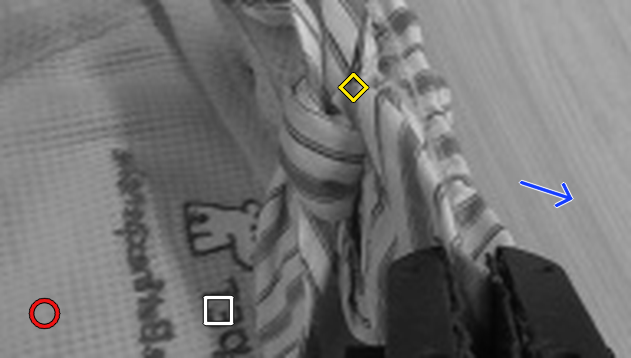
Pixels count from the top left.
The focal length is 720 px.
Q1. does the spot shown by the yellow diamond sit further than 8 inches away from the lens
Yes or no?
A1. No

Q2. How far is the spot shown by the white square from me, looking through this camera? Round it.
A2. Approx. 7 inches

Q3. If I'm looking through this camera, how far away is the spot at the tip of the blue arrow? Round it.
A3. Approx. 9 inches

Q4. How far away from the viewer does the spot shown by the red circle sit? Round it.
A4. Approx. 7 inches

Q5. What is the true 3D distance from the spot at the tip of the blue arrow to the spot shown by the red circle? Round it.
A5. Approx. 6 inches

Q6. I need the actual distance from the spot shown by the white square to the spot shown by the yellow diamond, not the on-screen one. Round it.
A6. Approx. 3 inches

